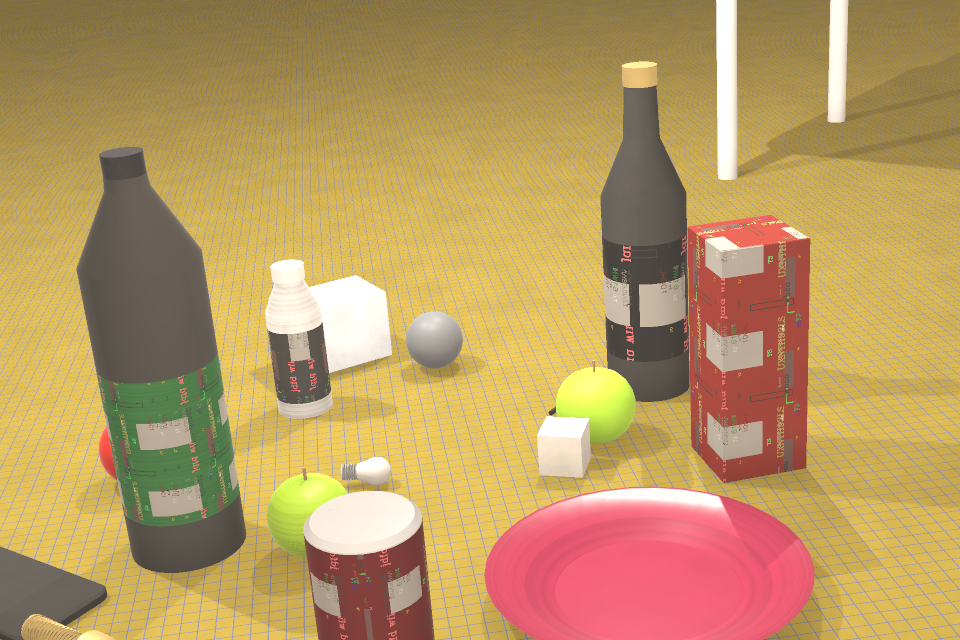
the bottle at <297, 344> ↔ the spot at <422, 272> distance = 41.5 centimeters
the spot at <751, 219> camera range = 103.9 centimeters
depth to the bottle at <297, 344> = 119.1 centimeters
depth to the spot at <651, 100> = 112.1 centimeters
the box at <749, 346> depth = 100.5 centimeters
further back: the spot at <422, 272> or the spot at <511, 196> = the spot at <511, 196>
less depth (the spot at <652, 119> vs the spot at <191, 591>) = the spot at <191, 591>
